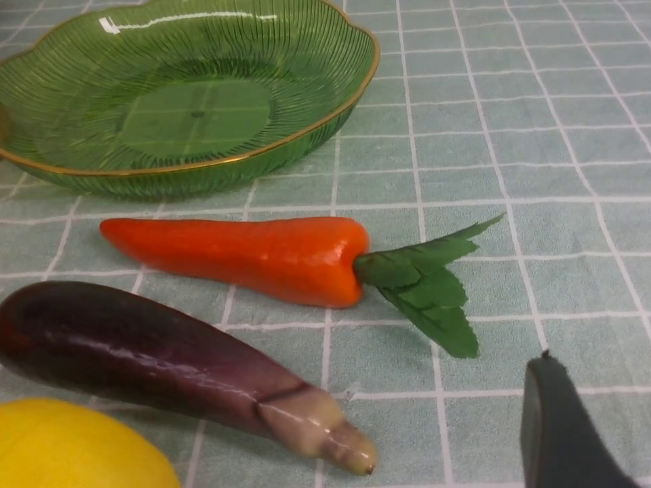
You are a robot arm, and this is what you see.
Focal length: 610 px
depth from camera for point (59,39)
Approximately 43.5 cm.
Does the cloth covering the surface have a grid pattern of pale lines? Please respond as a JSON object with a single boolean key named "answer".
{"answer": true}
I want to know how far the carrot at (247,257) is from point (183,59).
25.1 cm
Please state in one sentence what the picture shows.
The picture shows an orange carrot with green leaves, a dark purple eggplant, a partly visible yellow object and a green ribbed bowl with a gold-coloured rim on a green checked cloth, with part of a dark gripper at the lower right.
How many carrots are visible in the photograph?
One carrot
